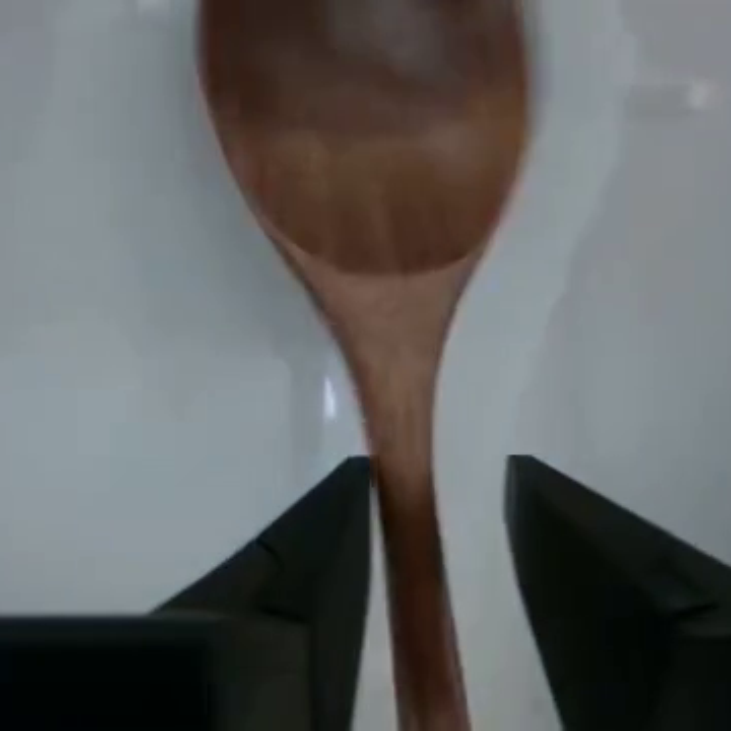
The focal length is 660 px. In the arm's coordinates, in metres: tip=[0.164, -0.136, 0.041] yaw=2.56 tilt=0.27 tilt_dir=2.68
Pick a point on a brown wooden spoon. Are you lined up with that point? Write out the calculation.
Brown wooden spoon: at (370, 183)
Spot straight below the gripper: (367, 388)
Offset right in the image ≈ -0.008 m
Offset up in the image ≈ 0.047 m
Image right, in the arm's axes = (cos(yaw), sin(yaw)) = (cos(2.56), sin(2.56)) = (-0.836, 0.549)
Image up, in the arm's axes = (-sin(yaw), cos(yaw)) = (-0.549, -0.836)
Move = offset right × image right + offset up × image up = -0.008 × (-0.836, 0.549) + 0.047 × (-0.549, -0.836) = (-0.019, -0.044) m
Target = tip + move = (0.164, -0.136) + (-0.019, -0.044) = (0.145, -0.180) m
Length of the move = √((-0.019)² + (-0.044)²) = 0.048 m
Lined up (within 0.02 m)? 0.048 ≥ 0.02, so no
